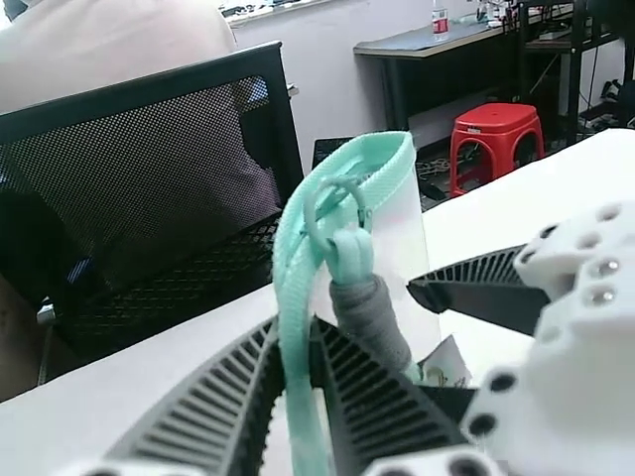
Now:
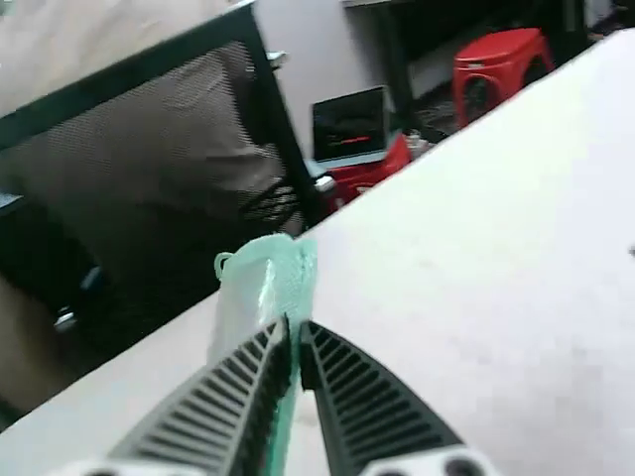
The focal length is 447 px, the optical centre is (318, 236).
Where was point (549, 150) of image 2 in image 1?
[532, 232]
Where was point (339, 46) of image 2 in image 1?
[347, 88]
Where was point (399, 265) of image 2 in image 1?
hidden
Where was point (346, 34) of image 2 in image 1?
[355, 78]
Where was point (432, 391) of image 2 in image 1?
hidden
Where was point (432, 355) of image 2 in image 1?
hidden
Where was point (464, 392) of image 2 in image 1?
hidden
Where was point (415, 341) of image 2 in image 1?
hidden
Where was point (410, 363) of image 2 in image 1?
hidden
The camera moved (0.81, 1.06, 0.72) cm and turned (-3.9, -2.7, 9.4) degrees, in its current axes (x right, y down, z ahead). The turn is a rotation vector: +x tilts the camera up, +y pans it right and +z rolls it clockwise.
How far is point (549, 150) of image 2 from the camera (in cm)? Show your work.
In image 1: (532, 232)
Lens distortion: small
With the camera's turn undone = (532, 232) rotated by (3.9, 2.7, -9.4) degrees = (554, 163)
Parallax in y = 163 - 150 = 13 px
Pixels from centre = 163 - 236 = -73 px
Depth = (focal length × move down - pixels from centre × move ahead) / parallax = (447 × 1.06 - (-73) × 0.72) / 13 = (473.82 - (-52.56)) / 13 = 526.38 / 13 = 40.5 cm
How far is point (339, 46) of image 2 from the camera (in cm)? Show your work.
In image 1: (347, 88)
Lens distortion: small
With the camera's turn undone = (347, 88) rotated by (3.9, 2.7, -9.4) degrees = (341, 48)
Parallax in x = 341 - 339 = 2 px, too small to triangulate
Depth ≈ 232.0 cm
